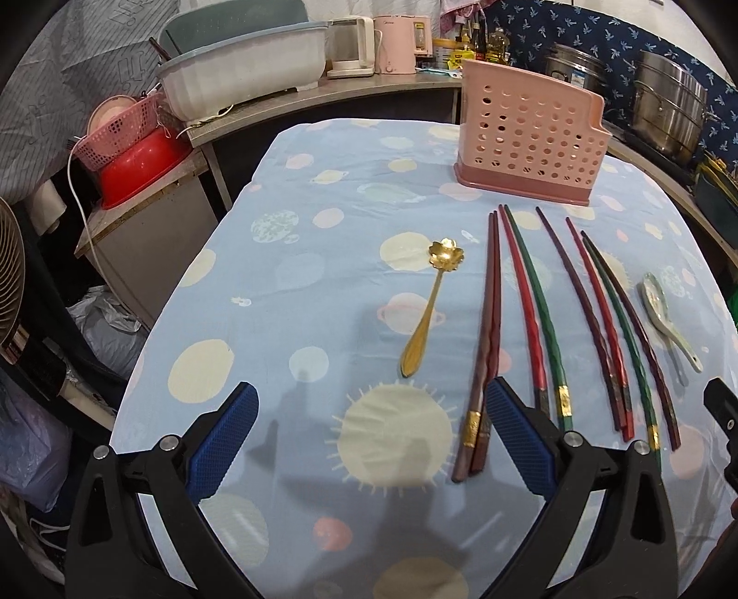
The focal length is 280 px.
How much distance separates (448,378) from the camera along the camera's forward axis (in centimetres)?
15.9

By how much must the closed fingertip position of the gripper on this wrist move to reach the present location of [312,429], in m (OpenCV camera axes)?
(-0.031, 0.037, 0.013)

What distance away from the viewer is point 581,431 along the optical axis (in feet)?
0.408

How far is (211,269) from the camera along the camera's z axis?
0.234 meters

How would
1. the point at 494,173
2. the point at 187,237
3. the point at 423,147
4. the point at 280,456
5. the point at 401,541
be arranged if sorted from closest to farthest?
the point at 401,541
the point at 280,456
the point at 494,173
the point at 423,147
the point at 187,237

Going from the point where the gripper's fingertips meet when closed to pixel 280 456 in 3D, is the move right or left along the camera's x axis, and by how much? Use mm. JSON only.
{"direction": "left", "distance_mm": 48}

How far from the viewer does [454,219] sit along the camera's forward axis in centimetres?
25.3

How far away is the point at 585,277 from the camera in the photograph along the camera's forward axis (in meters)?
0.200

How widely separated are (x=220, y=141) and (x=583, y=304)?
632mm

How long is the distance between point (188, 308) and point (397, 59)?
938 mm

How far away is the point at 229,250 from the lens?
0.814 ft

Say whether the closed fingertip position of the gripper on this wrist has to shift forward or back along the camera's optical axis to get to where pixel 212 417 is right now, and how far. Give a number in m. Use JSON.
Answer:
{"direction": "back", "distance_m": 0.051}

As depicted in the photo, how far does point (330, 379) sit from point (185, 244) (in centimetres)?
57.0

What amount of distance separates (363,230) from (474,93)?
7.13 inches

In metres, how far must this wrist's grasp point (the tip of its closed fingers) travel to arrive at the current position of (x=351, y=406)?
0.034

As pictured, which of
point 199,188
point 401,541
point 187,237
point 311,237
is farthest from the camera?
point 187,237

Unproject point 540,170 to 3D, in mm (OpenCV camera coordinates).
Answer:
(191, -145, 251)

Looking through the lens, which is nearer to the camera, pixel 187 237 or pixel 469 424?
pixel 469 424

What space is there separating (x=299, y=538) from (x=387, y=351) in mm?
123

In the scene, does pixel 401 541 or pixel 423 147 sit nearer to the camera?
pixel 401 541

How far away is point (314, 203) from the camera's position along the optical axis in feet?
0.930

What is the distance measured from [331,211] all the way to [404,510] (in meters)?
0.256

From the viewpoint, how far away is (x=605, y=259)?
21.2 cm

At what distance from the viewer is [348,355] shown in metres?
0.172

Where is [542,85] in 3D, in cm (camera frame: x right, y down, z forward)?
(16.6, -20.7, 17.5)

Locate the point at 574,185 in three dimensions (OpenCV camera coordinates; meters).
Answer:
(0.246, -0.137, 0.256)

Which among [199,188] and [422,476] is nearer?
[422,476]
